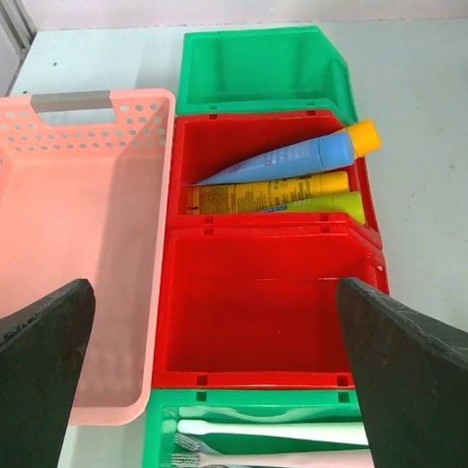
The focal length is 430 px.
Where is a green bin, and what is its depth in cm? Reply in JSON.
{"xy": [253, 71], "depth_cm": 47.7}
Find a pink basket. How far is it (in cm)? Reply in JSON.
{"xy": [41, 216], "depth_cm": 43.9}
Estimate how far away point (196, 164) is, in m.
0.411
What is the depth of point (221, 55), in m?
0.460
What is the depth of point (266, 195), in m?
0.381
